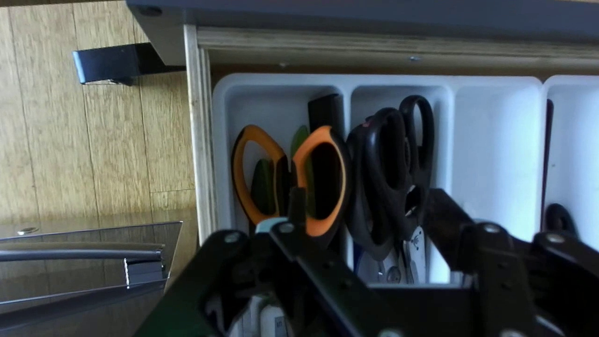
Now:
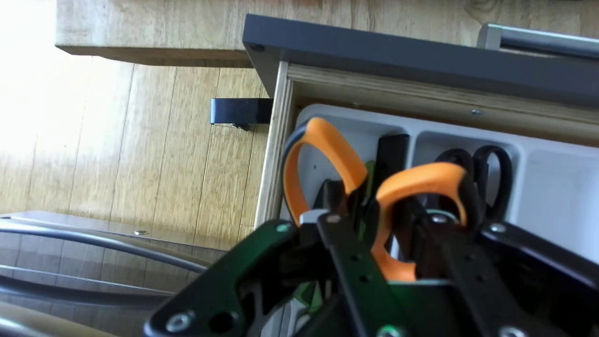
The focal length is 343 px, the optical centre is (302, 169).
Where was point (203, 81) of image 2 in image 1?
[54, 31]
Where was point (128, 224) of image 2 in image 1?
[5, 225]
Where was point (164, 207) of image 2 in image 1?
[48, 194]
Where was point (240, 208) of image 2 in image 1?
[145, 176]
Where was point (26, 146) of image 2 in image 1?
out of view
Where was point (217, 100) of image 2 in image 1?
[81, 53]
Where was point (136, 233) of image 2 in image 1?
[21, 233]
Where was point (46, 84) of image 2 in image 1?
out of view
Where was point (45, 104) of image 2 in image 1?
out of view
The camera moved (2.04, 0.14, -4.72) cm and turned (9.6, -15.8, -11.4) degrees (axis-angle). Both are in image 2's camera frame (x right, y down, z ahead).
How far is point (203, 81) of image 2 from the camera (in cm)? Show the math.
Match in image 1: (54, 31)
Lens distortion: small
Without the rotation = (54, 31) rotated by (-9.6, 15.8, 11.4) degrees = (205, 78)
Shift in y = 78 - 81 = -3 px, too small to triangulate
Estimated depth ≈ 107.1 cm
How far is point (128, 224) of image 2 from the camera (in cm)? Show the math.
Match in image 1: (5, 225)
Lens distortion: small
Without the rotation = (5, 225) rotated by (-9.6, 15.8, 11.4) degrees = (127, 227)
Shift in y = 227 - 224 = 3 px, too small to triangulate
Estimated depth ≈ 106.6 cm
